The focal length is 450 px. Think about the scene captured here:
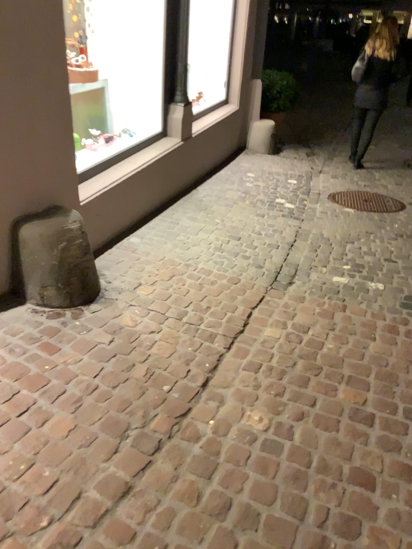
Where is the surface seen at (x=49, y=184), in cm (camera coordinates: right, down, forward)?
(-81, -44, 235)

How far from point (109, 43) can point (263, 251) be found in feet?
7.48

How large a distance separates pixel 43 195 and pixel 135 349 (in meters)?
0.94

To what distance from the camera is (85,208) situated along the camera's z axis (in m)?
2.77

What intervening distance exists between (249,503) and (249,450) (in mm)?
219

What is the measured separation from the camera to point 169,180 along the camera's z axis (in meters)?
4.05

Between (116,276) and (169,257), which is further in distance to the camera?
(169,257)

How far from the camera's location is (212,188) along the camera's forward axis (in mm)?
4520

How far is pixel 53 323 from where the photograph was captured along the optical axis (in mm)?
2180

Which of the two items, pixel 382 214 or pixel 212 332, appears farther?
pixel 382 214

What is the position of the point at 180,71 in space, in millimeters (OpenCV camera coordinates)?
(-219, -1738, 3977)

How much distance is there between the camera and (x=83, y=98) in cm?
397

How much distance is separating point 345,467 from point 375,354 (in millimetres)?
769

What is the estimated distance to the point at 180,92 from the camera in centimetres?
403

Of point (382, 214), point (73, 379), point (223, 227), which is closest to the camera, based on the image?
point (73, 379)

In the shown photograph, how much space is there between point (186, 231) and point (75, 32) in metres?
1.77

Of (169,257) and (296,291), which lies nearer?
(296,291)

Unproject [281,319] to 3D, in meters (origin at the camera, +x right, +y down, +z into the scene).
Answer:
(0.41, 0.28, 2.45)

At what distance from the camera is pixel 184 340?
2197mm

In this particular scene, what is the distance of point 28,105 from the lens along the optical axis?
6.88ft

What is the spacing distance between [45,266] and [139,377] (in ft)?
2.51

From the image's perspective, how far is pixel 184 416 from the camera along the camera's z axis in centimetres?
175

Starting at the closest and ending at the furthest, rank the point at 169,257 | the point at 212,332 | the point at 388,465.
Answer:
1. the point at 388,465
2. the point at 212,332
3. the point at 169,257
